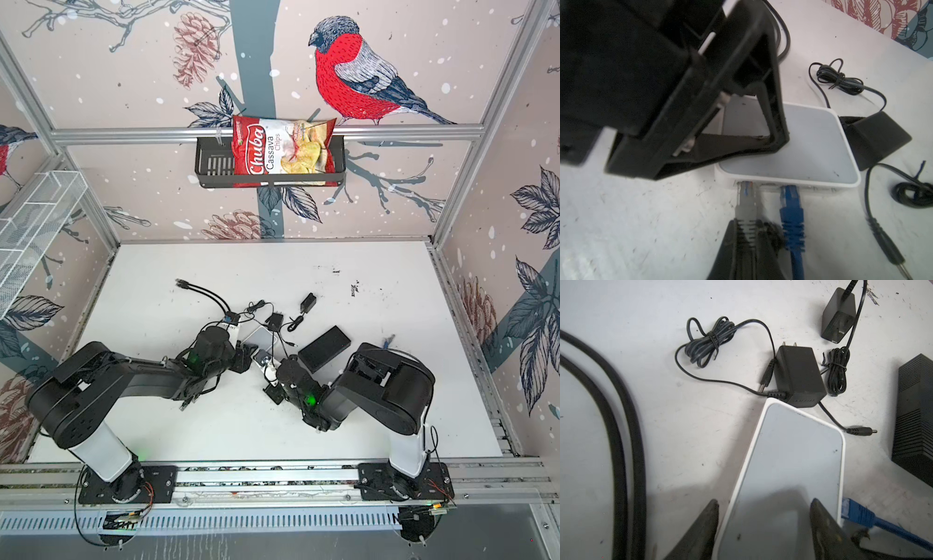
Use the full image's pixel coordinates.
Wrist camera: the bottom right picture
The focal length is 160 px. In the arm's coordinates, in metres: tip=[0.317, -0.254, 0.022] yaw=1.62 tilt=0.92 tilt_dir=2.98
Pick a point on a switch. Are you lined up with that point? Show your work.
Switch: pixel (792, 454)
Spot straight below the gripper: (762, 507)
Offset right in the picture ≈ 0.021 m
Offset up in the picture ≈ 0.030 m
Picture right, in the arm's axes = (cos(yaw), sin(yaw)) = (cos(1.62), sin(1.62)) = (-0.049, 0.999)
Picture up, in the arm's axes = (-sin(yaw), cos(yaw)) = (-0.999, -0.049)
Move = offset right × picture right + offset up × picture up = 0.021 × (-0.049, 0.999) + 0.030 × (-0.999, -0.049) = (-0.031, 0.020) m
New position = tip + move = (0.317, -0.254) + (-0.031, 0.020) = (0.286, -0.234) m
Length of the move = √((-0.031)² + 0.020²) = 0.037 m
Lined up (within 0.02 m)? 0.037 ≥ 0.02, so no
